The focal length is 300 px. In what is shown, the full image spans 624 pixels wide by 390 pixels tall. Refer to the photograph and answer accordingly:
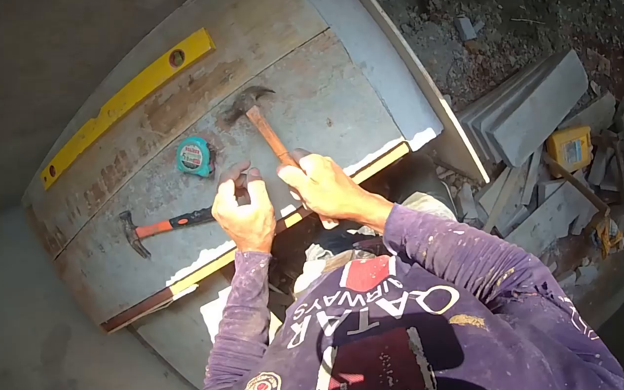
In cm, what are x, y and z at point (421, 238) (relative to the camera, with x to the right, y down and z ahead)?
(13.7, 5.7, 36.3)

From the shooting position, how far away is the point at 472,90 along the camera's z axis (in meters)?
1.220

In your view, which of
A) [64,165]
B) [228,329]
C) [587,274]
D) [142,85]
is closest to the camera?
[228,329]

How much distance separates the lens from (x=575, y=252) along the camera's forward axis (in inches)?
55.20

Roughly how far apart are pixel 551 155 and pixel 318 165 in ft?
4.580

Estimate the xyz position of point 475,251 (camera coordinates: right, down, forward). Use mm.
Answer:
(198, 75, 328)

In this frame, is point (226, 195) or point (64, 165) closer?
point (226, 195)

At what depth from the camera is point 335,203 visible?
0.397 metres

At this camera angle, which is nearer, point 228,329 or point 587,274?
point 228,329

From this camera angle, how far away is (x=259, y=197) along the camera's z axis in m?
0.425

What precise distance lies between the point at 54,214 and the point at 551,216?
2015 mm

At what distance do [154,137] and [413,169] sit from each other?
64.9 cm

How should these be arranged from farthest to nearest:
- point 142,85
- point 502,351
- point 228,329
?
point 142,85
point 228,329
point 502,351

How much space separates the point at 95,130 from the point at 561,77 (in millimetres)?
1534

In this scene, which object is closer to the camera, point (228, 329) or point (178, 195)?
point (228, 329)

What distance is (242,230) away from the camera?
1.335 feet

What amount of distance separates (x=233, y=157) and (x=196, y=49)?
205 mm

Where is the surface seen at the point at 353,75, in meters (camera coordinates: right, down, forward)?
(0.068, -0.198, 0.472)

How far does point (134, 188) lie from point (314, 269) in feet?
1.326

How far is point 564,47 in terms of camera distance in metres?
1.066

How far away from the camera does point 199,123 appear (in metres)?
0.509

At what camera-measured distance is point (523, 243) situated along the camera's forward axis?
3.957ft

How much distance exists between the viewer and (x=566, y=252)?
1409 mm
